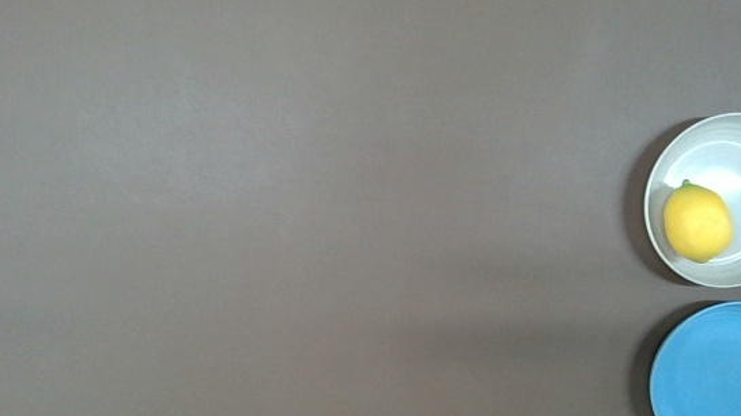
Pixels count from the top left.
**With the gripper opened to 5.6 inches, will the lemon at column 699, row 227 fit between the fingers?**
Yes

